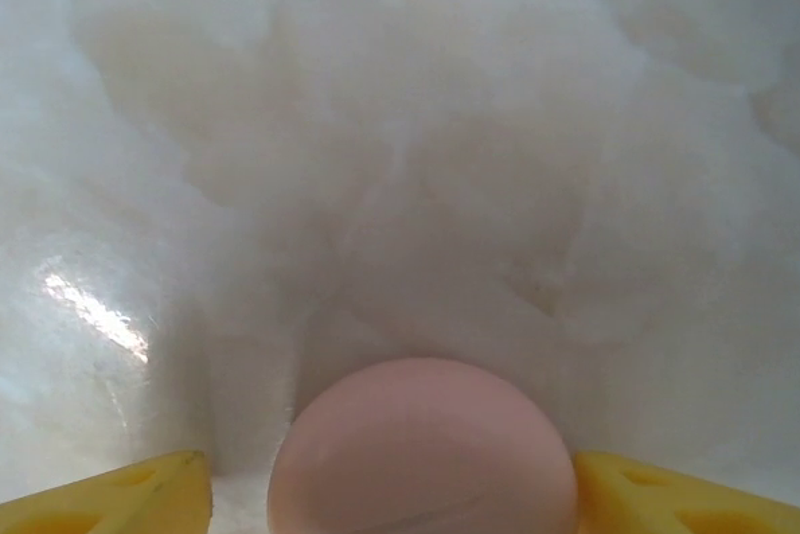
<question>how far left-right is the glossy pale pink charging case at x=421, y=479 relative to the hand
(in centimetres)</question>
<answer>0.5 centimetres to the right</answer>
